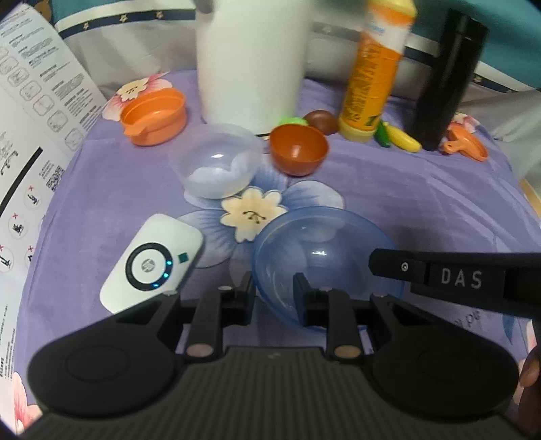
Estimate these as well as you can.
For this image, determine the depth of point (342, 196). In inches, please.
10.4 in.

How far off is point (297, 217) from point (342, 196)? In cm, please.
11.5 cm.

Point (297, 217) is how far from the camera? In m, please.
0.168 m.

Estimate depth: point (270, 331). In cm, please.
17.9 cm.

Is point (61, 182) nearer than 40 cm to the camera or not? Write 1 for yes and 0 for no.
1

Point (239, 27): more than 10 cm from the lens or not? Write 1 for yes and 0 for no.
1

